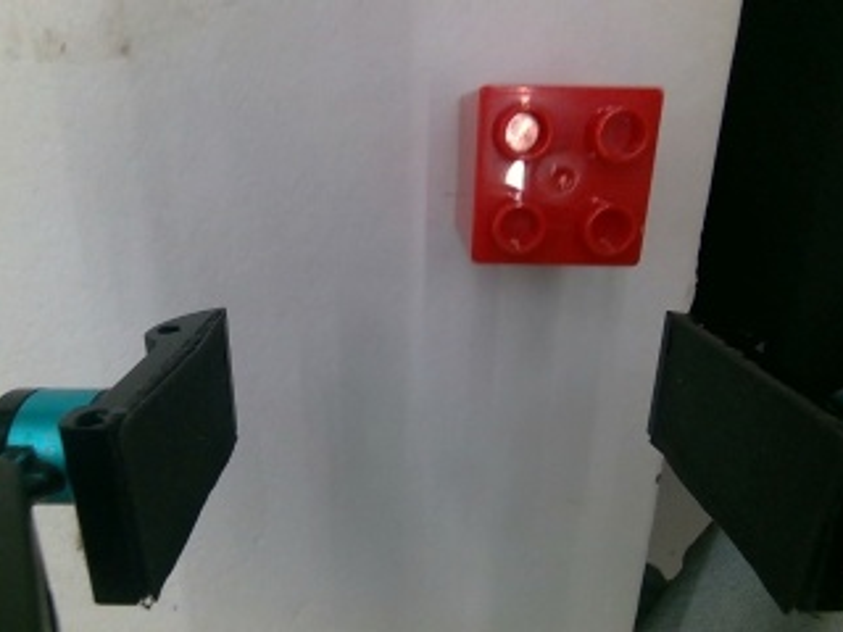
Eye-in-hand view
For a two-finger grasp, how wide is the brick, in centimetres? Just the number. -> 3.3
